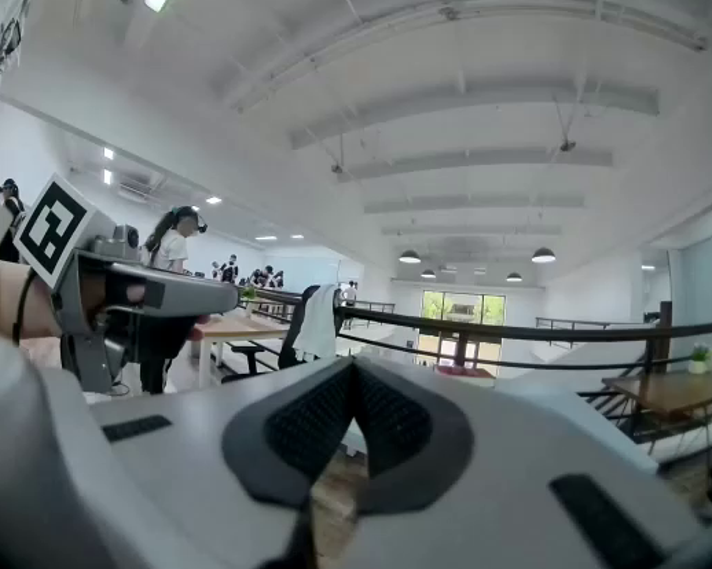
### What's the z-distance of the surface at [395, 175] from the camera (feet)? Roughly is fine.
13 ft

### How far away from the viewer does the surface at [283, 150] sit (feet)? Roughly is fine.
10 ft

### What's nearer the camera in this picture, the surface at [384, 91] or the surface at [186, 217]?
the surface at [186, 217]

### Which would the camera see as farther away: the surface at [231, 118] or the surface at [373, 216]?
the surface at [373, 216]

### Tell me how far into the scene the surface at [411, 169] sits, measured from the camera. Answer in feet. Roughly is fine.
11 ft

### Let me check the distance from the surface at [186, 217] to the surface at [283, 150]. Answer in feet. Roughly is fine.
8 ft

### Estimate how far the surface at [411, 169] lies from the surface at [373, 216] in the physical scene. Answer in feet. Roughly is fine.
8 ft

